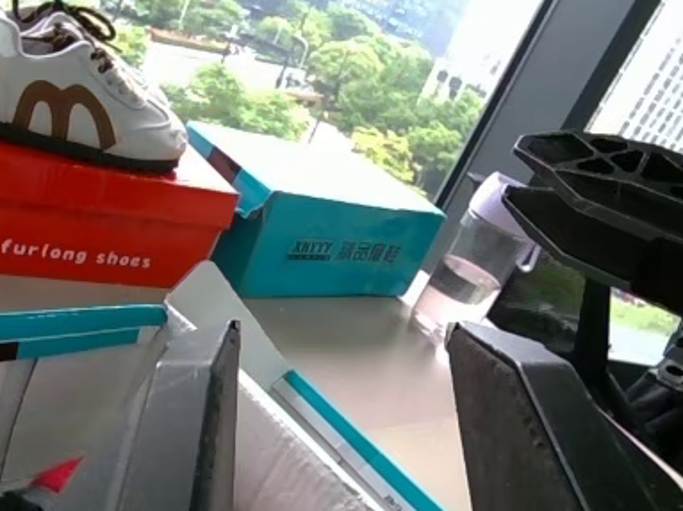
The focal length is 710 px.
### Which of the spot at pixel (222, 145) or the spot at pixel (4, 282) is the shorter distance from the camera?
the spot at pixel (4, 282)

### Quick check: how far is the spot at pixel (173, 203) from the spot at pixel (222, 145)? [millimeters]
118 mm

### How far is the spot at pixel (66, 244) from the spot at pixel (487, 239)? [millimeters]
370 mm

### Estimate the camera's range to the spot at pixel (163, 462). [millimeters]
64 mm

